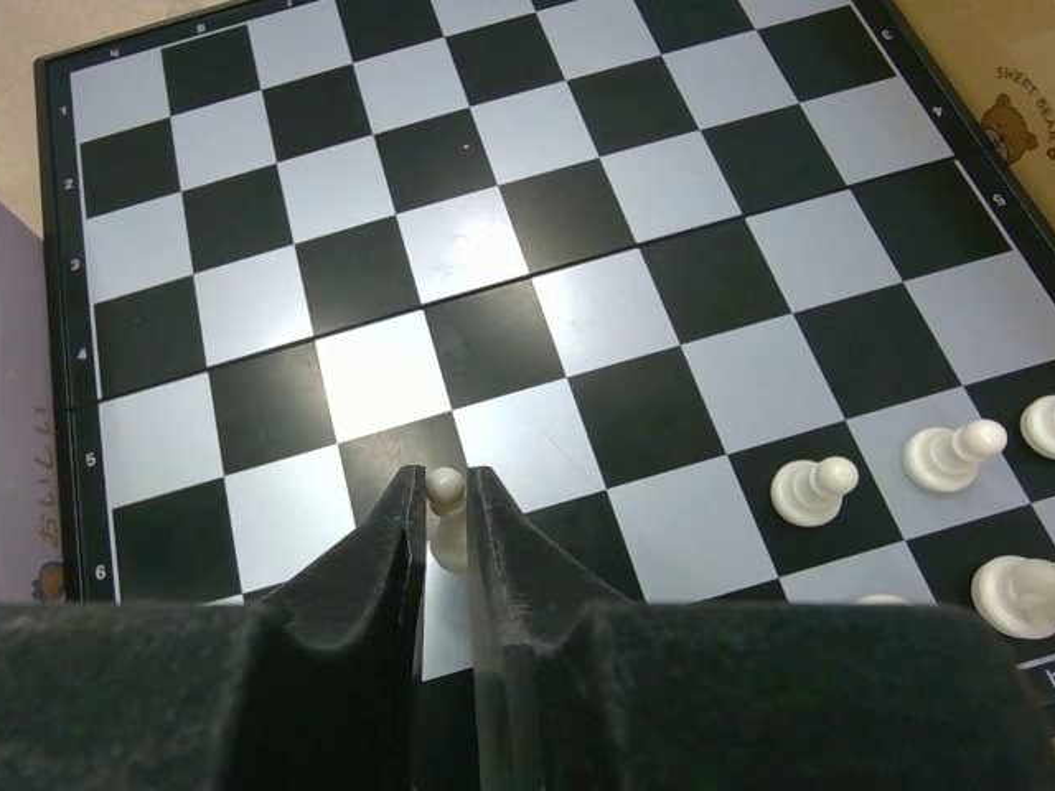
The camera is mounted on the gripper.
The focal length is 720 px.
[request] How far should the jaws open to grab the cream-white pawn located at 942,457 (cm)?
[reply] That'd be about 2.1 centimetres.
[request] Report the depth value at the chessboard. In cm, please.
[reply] About 20.2 centimetres.
